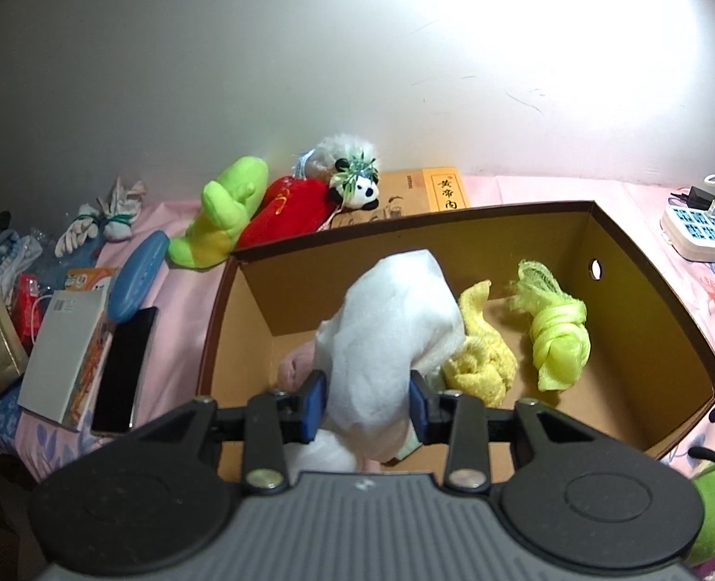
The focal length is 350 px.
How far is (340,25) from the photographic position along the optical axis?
0.360 metres

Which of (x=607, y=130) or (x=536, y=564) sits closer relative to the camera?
(x=536, y=564)

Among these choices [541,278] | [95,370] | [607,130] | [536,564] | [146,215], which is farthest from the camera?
[146,215]

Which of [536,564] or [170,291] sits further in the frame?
[170,291]

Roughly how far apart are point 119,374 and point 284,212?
281mm

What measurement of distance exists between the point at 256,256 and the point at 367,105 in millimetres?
312

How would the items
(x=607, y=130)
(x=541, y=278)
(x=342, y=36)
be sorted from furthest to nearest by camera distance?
(x=607, y=130), (x=342, y=36), (x=541, y=278)

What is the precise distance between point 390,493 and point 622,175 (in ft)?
2.146

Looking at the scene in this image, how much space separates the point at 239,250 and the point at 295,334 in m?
0.110

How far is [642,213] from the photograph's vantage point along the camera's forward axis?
0.396m

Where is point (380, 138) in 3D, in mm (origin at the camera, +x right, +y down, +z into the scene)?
(34, -226, 481)

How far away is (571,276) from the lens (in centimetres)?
30.9

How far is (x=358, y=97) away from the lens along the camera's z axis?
1.431 ft

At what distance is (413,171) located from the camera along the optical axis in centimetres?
50.7

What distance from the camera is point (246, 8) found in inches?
13.30

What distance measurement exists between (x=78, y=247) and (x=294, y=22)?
1.825 ft

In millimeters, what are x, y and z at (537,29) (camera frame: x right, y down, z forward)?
(242, -359, 322)

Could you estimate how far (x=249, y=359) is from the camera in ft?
0.863

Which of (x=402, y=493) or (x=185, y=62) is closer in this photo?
(x=402, y=493)

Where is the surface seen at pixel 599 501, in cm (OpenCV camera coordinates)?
(4.3, 3.8, 4.2)

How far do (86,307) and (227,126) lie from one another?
35.3cm

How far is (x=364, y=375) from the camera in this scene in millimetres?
123

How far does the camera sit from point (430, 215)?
25.8 cm
